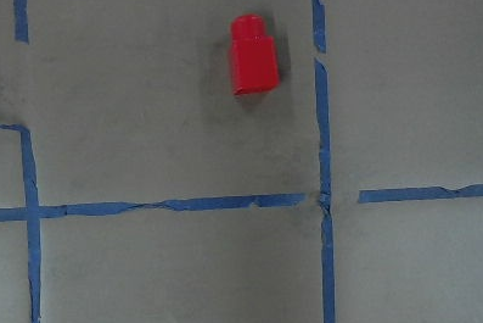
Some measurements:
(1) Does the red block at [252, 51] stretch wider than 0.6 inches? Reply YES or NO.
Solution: YES.
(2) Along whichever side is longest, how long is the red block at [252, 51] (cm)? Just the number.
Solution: 6.1
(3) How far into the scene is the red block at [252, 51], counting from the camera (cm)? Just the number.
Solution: 42.7
